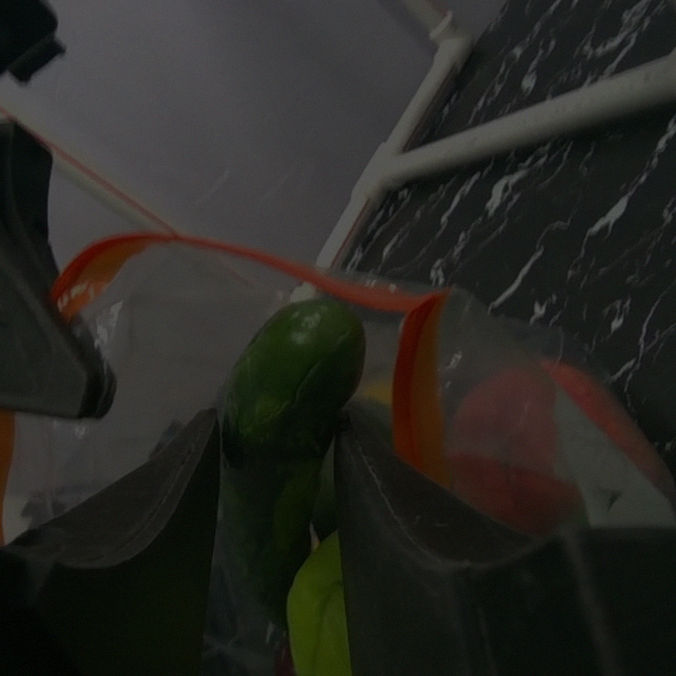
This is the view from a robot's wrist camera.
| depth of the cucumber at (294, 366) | 12 cm. |
